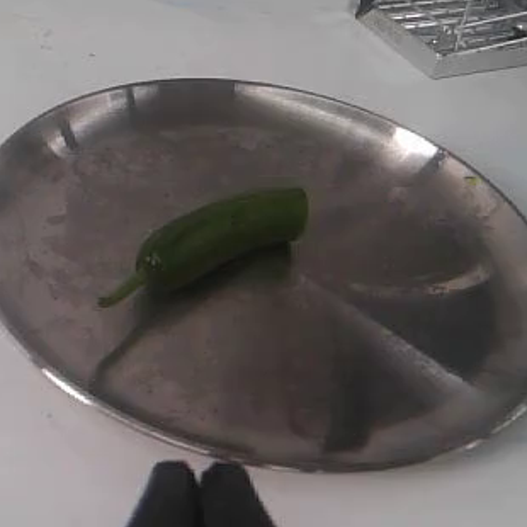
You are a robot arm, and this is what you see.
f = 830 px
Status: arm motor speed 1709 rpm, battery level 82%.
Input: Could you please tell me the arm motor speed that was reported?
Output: 1709 rpm
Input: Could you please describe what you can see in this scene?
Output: A cut green pepper with its stem still attached lies on a shiny metal plate, which rests on a pale surface. Part of a metal rack or basket shows at the top right, and the dark tips of a gripper are visible at the bottom edge.
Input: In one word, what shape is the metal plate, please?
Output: Round
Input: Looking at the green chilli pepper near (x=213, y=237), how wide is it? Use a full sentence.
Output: For the green chilli pepper near (x=213, y=237), the width is 2.7 centimeters.
